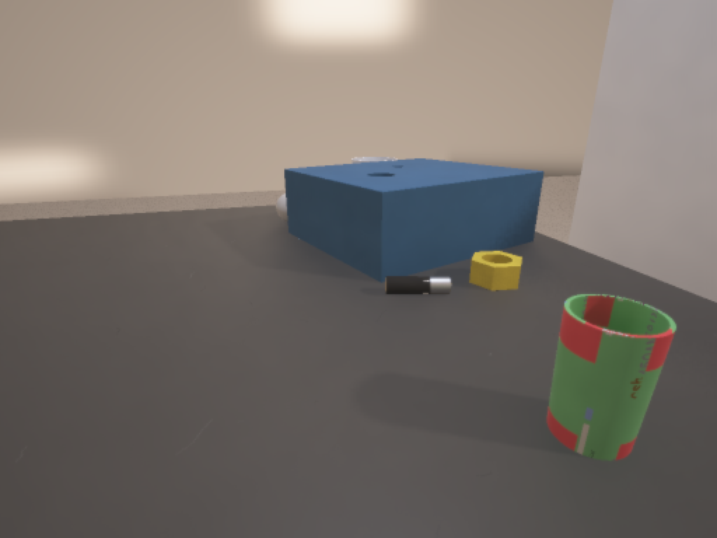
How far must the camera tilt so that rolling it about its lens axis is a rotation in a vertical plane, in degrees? 21
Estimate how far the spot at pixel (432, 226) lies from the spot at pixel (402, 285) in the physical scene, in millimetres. 74
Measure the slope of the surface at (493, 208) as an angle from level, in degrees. 90
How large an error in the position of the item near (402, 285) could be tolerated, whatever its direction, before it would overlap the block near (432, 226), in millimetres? 15
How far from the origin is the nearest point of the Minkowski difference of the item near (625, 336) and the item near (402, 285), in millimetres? 127
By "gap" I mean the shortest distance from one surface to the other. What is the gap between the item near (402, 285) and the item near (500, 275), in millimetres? 27
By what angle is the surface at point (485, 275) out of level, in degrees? 90
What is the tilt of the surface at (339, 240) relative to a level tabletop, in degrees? 90
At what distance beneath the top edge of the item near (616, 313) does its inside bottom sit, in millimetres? 54
